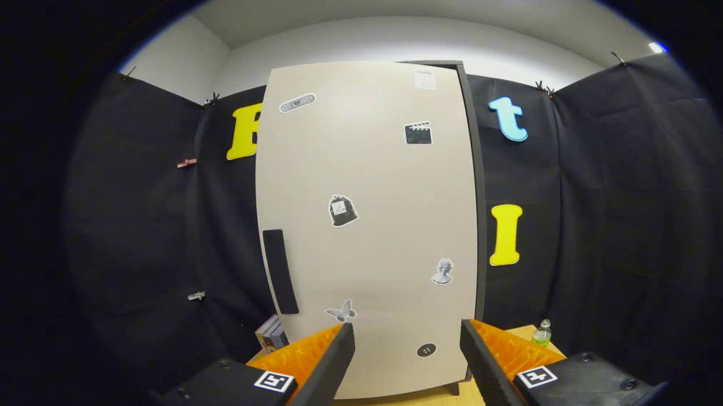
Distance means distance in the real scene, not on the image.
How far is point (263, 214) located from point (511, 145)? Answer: 97.5 cm
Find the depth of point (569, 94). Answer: 64.2 cm
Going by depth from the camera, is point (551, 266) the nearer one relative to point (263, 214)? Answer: no
